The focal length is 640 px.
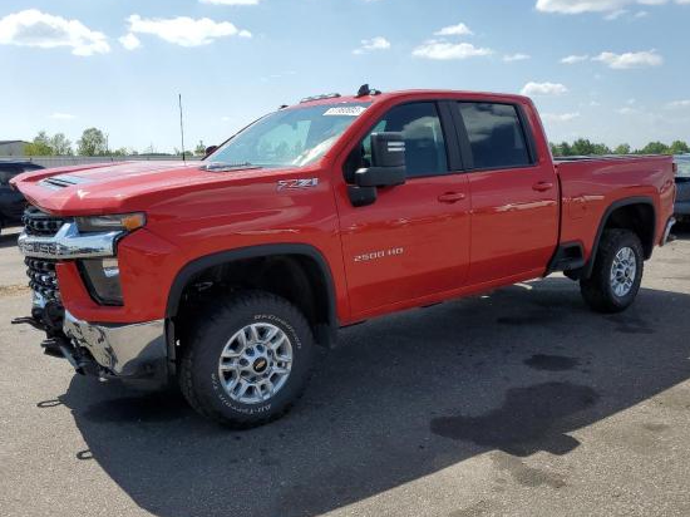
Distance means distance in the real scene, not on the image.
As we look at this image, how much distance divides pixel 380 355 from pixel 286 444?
5.63ft

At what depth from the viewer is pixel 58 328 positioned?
384 cm

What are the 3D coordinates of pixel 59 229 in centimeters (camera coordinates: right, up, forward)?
(-159, 16, 354)

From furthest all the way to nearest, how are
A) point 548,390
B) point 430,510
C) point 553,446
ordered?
point 548,390
point 553,446
point 430,510

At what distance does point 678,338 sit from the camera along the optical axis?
18.1 ft

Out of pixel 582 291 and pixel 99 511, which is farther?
pixel 582 291

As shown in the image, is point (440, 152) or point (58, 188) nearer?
point (58, 188)

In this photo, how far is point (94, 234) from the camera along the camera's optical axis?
3304 millimetres

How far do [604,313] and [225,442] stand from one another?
4.26 m

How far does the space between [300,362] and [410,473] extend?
100cm

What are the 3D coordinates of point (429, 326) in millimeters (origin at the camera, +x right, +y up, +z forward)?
(797, -644, 6047)

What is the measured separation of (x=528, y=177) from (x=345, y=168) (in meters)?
1.88

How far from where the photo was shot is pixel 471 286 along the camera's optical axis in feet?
16.2

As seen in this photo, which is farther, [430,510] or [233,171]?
[233,171]

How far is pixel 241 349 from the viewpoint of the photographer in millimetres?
3695

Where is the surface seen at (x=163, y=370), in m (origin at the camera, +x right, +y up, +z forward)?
(-0.98, -0.61, 3.43)

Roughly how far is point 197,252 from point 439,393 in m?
1.97

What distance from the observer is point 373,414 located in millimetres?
4048

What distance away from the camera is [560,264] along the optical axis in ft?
18.6

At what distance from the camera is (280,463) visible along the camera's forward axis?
135 inches

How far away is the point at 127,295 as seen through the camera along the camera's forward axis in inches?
129

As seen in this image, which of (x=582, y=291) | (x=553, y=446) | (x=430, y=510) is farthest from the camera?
(x=582, y=291)

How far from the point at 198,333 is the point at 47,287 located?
1.12 m
